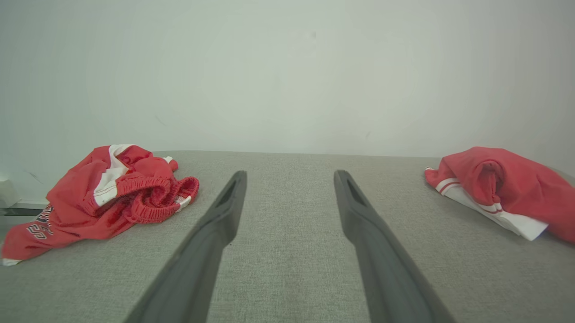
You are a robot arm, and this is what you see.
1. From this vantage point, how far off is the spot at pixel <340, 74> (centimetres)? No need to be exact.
Around 57 centimetres
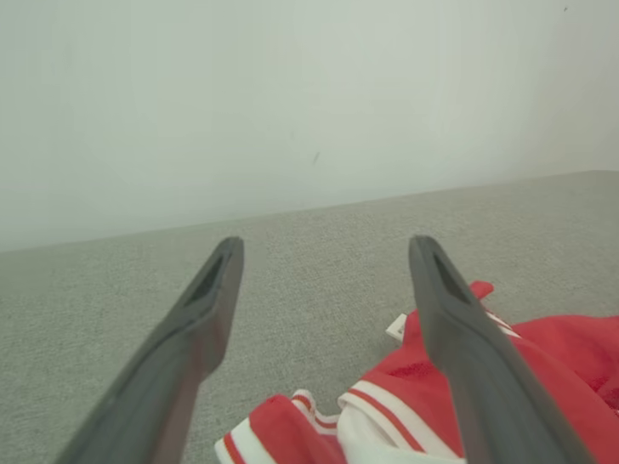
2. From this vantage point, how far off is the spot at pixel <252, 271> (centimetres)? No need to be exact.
Around 31 centimetres
